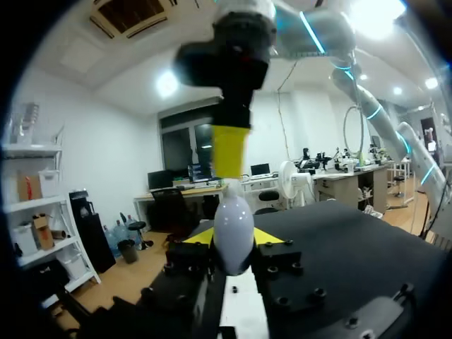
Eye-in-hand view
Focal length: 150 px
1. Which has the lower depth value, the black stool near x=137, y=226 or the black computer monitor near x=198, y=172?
black stool
